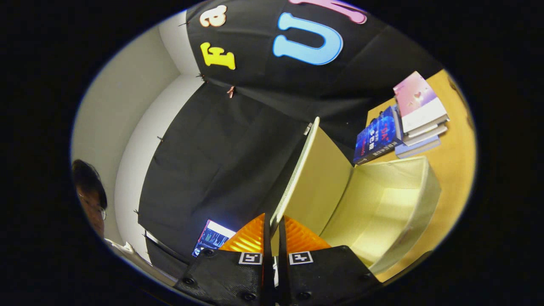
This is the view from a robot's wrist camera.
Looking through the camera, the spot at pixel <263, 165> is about 100.1 centimetres away.
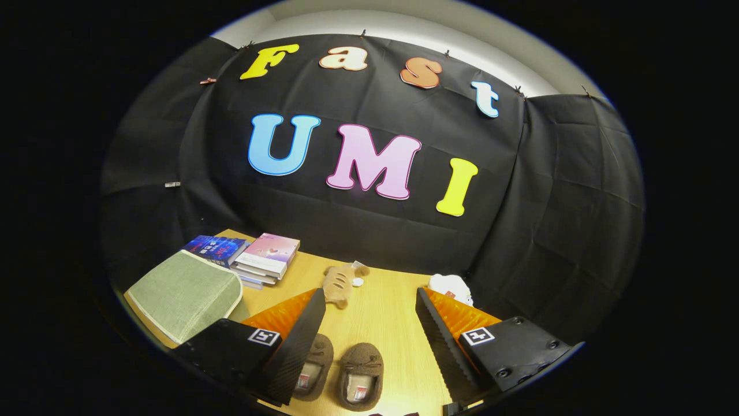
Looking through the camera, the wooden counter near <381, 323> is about 46.1 centimetres away.
